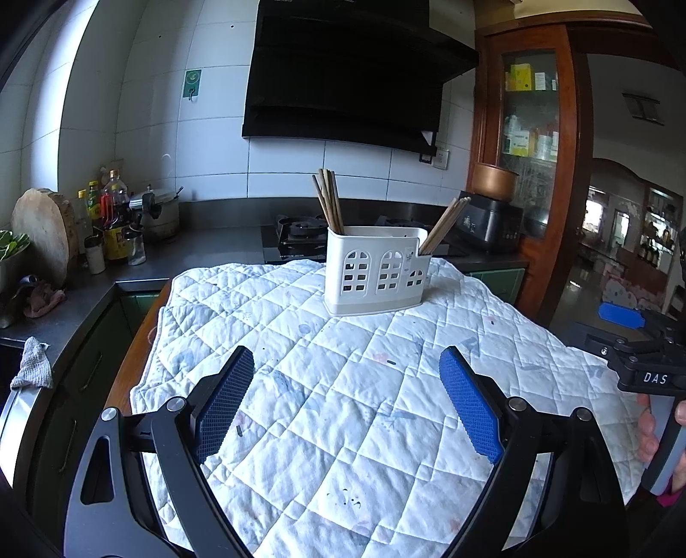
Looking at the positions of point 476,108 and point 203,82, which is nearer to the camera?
point 203,82

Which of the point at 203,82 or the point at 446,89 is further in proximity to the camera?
the point at 446,89

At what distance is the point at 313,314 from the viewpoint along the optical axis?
45.8cm

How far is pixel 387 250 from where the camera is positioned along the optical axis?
1.420ft

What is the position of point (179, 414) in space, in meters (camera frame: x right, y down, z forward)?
(-0.052, 0.043, 0.062)

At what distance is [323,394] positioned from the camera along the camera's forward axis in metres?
0.295

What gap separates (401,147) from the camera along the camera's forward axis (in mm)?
1110

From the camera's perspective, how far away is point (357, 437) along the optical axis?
0.241 m

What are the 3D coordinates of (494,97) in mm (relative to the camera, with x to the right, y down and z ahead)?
(835, -1013, 1052)

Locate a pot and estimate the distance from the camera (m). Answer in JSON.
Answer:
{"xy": [159, 210], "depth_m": 0.740}

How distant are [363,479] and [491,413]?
0.196m

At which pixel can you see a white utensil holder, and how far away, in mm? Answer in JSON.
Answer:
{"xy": [377, 271], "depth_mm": 447}

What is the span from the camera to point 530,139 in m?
0.973

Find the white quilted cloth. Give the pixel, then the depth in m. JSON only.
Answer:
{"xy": [352, 386], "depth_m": 0.310}

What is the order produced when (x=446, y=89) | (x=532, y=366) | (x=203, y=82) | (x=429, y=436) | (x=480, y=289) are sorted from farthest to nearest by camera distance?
(x=446, y=89), (x=203, y=82), (x=480, y=289), (x=532, y=366), (x=429, y=436)

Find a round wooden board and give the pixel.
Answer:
(43, 232)

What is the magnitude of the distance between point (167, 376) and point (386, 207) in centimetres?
118.1

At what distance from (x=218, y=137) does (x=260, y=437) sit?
110.7 cm

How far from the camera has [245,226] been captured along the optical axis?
105.6 centimetres

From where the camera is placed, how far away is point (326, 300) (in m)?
0.485

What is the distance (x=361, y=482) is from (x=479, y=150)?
1582 mm
